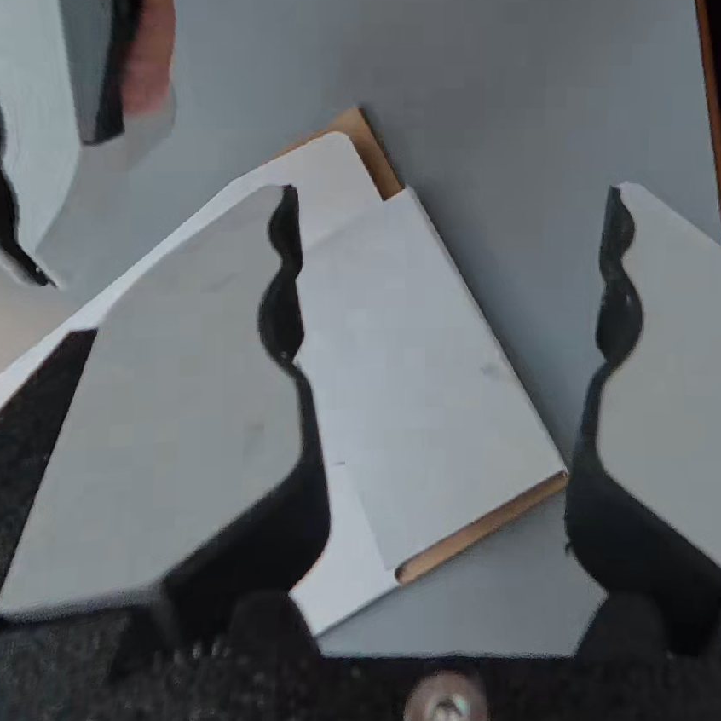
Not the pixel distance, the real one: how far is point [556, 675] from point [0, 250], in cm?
My estimate is 20.0cm.
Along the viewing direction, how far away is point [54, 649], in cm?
6.5cm, roughly.
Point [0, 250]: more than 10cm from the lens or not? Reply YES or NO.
YES.
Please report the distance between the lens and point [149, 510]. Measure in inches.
It's roughly 2.9in from the lens.
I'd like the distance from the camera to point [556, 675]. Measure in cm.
5.5cm.
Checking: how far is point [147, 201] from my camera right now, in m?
0.302m or so.
